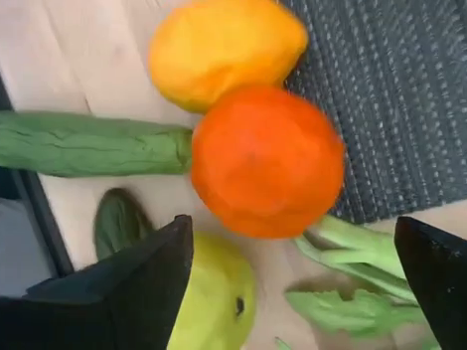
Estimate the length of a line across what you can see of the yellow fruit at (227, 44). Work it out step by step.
Actual size: about 7.6 cm
Edge pixels: (150, 74), (297, 19)
Size in pixels = sqrt((297 - 150)^2 + (74 - 19)^2) = 157 px
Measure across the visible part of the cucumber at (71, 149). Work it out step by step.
Actual size: about 3.8 cm
Edge pixels: (70, 176), (73, 114)
Size in pixels = sqrt((73 - 70)^2 + (176 - 114)^2) = 62 px
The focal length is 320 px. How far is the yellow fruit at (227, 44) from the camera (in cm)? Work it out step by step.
Distance from the camera = focal length * actual size / size in pixels = 320 * 7.6 / 157 = 15.5 cm
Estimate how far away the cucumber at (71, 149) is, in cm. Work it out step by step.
Distance from the camera = focal length * actual size / size in pixels = 320 * 3.8 / 62 = 19.6 cm
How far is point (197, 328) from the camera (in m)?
0.146
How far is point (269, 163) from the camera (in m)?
0.127
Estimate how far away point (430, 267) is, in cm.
8.8
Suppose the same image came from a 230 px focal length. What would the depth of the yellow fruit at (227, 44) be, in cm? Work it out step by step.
Distance from the camera = focal length * actual size / size in pixels = 230 * 7.6 / 157 = 11.1 cm
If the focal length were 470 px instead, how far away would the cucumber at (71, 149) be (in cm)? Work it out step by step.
Distance from the camera = focal length * actual size / size in pixels = 470 * 3.8 / 62 = 28.8 cm
